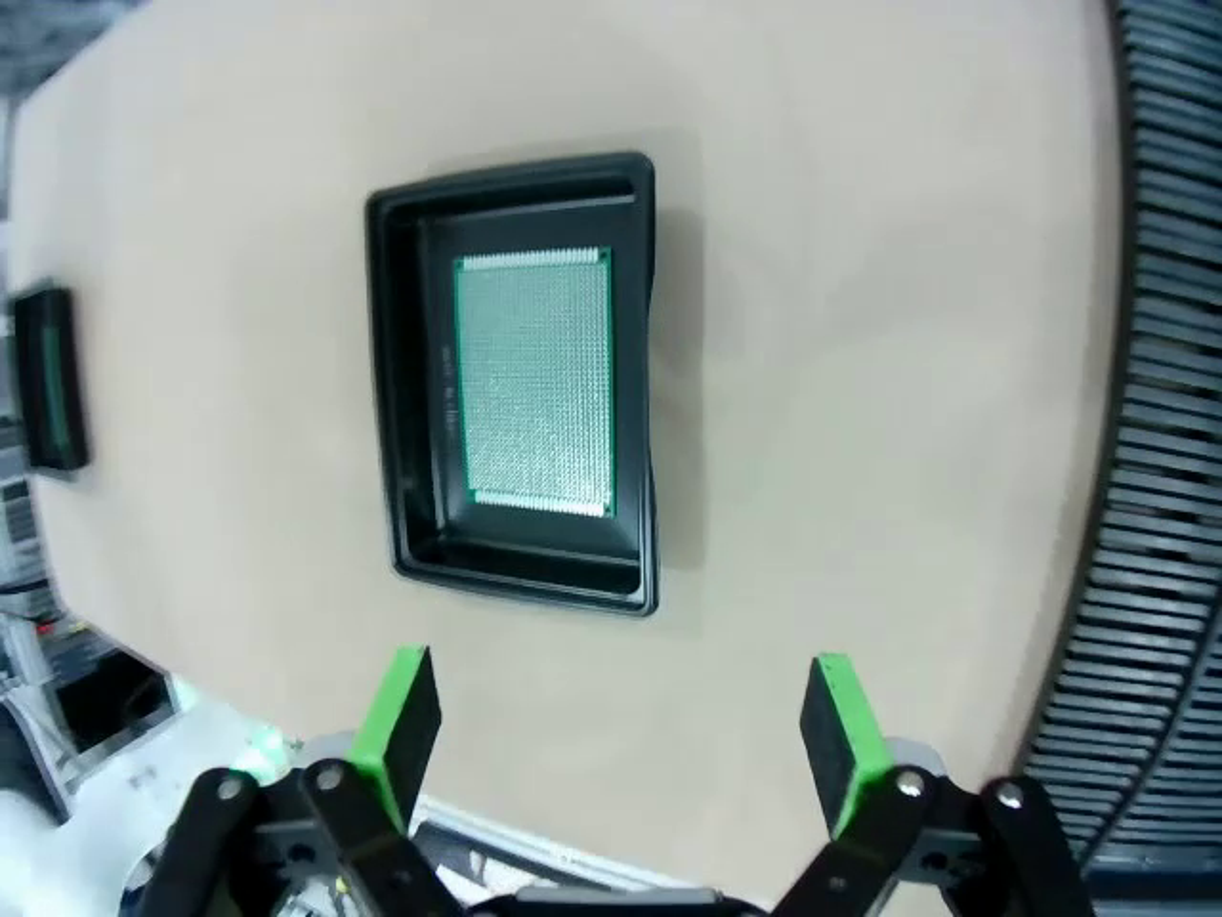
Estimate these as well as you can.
Give the position of the BCB in the camera frame (x right, y down, z forward), in millimetres. Answer: [-34, -41, 310]
